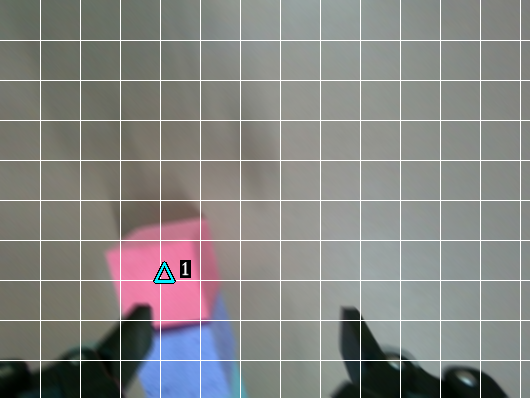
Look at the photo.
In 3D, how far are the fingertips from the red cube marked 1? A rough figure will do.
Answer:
8 centimeters
